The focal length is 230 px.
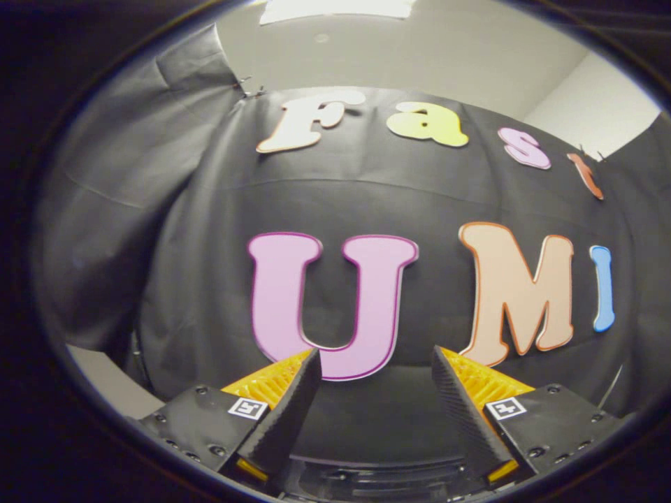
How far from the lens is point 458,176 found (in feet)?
1.388

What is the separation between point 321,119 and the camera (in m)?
0.548

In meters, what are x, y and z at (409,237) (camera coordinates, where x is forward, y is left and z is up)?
(0.375, -0.126, 0.028)

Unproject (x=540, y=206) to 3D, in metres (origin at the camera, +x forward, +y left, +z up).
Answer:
(0.363, -0.465, 0.133)

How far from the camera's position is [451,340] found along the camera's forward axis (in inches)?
12.00

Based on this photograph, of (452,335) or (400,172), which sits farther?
(400,172)

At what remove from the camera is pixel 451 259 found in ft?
1.147

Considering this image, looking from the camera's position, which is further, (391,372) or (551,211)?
(551,211)

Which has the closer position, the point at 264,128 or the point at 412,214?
the point at 412,214

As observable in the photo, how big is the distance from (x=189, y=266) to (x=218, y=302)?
0.399ft

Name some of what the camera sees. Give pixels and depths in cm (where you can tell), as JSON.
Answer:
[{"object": "bright white light panel", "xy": [337, 7]}, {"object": "small square black-and-white marker tag", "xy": [247, 407], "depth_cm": 6.5}, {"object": "black cloth wall", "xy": [421, 203], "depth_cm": 40.1}, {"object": "pale grey ceiling", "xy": [435, 49]}]

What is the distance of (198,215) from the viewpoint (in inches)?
18.29

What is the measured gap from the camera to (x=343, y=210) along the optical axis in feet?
1.379

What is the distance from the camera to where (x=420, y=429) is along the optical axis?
10.38 inches

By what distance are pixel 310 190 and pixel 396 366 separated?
1.330ft

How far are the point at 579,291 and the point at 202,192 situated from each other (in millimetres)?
922

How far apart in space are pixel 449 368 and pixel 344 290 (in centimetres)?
27.5

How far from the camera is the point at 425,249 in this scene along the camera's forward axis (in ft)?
1.195
